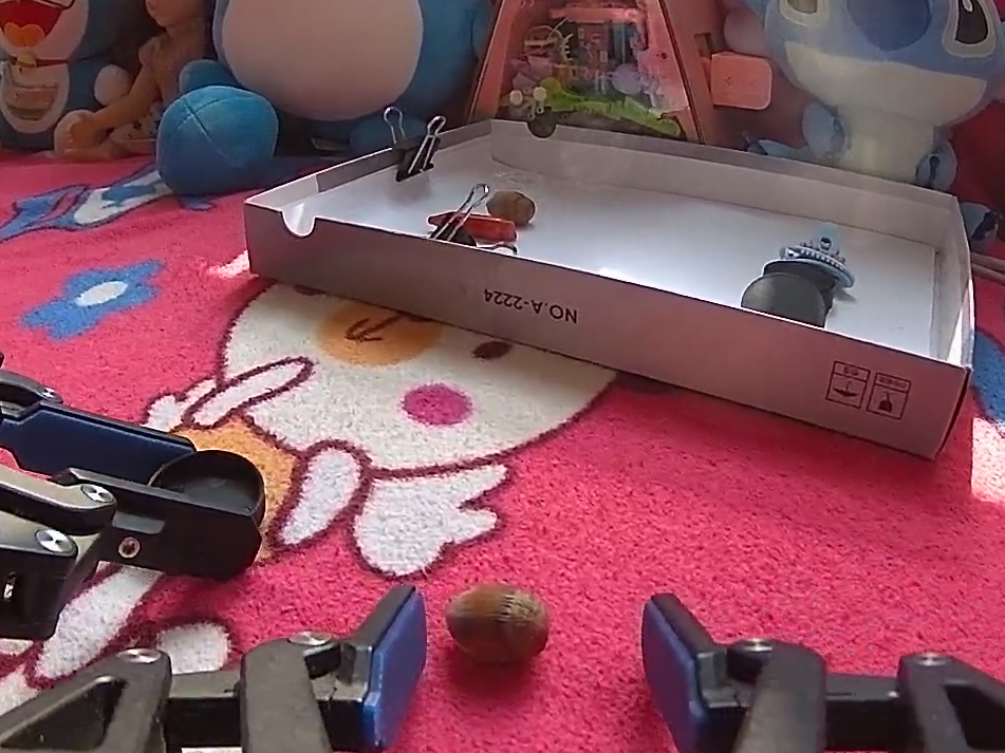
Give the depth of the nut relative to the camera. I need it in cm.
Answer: 16.2 cm.
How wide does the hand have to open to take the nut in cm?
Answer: 2.2 cm.
